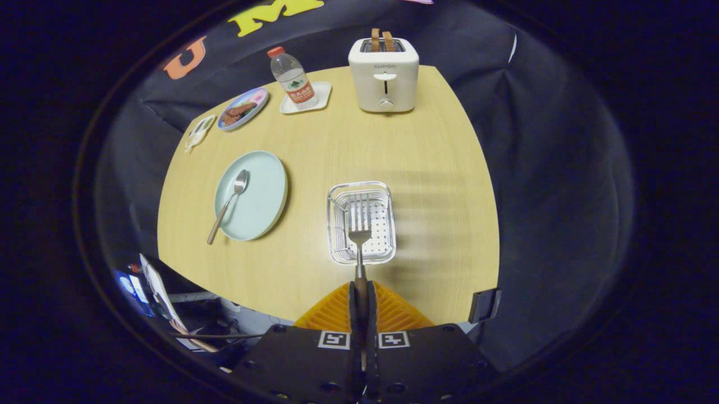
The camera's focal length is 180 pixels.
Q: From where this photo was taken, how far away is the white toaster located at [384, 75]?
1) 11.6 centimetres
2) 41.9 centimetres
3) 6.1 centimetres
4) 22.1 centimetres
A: 4)
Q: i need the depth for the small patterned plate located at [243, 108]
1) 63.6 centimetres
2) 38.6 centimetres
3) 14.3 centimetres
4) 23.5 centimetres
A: 2)
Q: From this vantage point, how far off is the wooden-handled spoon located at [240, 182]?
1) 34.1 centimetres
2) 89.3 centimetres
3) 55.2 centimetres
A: 1)
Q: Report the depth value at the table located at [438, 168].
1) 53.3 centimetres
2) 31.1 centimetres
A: 2)
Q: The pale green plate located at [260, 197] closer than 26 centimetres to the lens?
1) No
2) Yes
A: 1)
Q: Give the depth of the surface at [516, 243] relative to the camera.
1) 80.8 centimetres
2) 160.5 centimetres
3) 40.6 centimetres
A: 3)
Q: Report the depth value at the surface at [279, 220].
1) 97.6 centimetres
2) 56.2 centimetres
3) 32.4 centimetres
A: 3)
